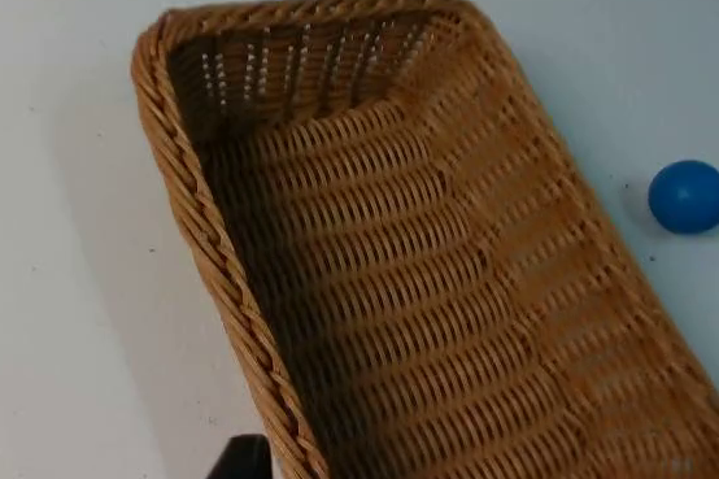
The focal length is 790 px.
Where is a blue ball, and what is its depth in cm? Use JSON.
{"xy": [685, 186], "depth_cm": 45.5}
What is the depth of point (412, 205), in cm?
41.8
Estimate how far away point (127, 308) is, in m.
0.35
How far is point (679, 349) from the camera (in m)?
0.35
